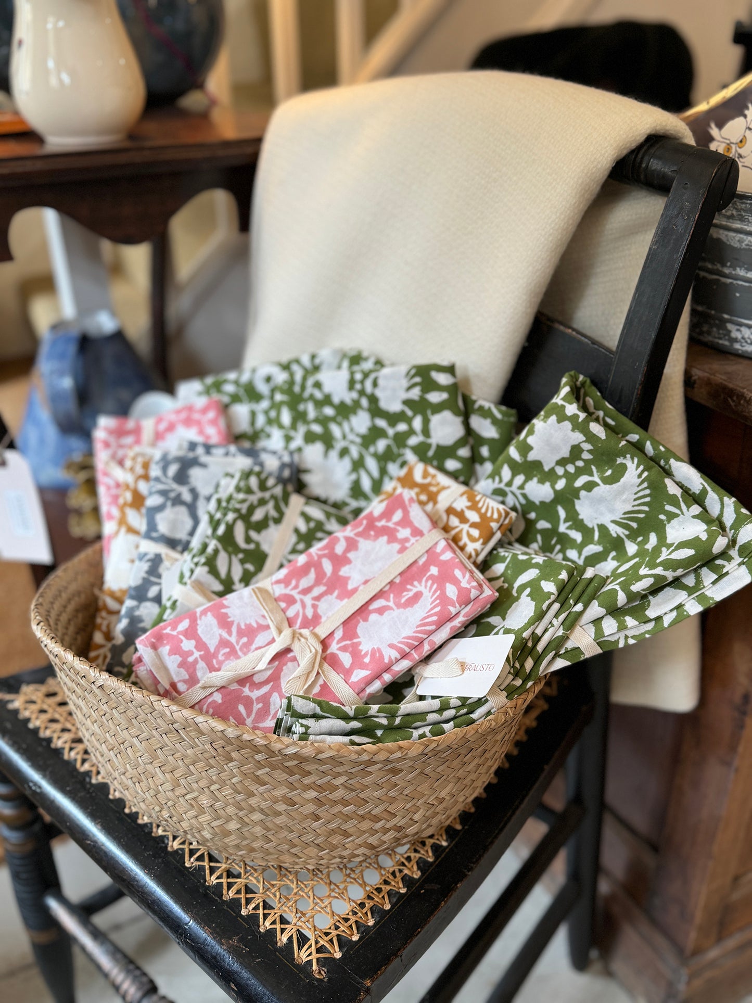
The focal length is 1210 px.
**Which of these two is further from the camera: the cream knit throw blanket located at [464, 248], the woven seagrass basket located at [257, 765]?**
The cream knit throw blanket is farther.

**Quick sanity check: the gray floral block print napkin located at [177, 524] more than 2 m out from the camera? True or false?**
false

